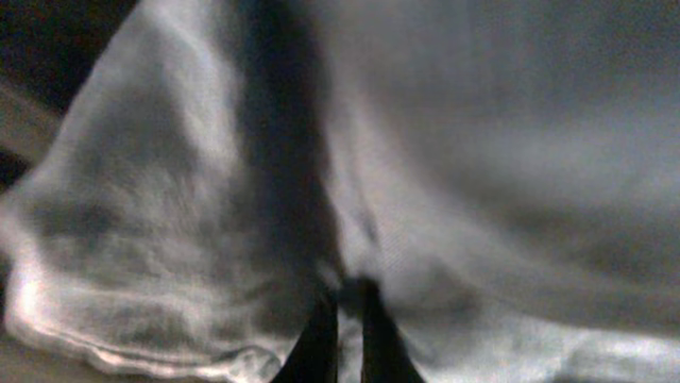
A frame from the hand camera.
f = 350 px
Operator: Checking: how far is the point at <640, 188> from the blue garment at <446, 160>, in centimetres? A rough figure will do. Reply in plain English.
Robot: The distance of the point at <640, 188> from the blue garment at <446, 160> is about 5 centimetres.
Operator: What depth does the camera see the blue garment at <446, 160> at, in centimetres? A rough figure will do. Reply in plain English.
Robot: The blue garment at <446, 160> is at a depth of 9 centimetres.
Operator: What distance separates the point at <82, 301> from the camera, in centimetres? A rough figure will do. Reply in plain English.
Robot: From the lens, the point at <82, 301> is about 11 centimetres away.
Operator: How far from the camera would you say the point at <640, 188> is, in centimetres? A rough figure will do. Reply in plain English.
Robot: The depth of the point at <640, 188> is 9 centimetres.
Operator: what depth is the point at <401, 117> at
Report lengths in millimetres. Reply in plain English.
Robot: The point at <401, 117> appears at a camera distance of 89 millimetres.
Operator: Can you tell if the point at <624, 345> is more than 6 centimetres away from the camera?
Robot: yes
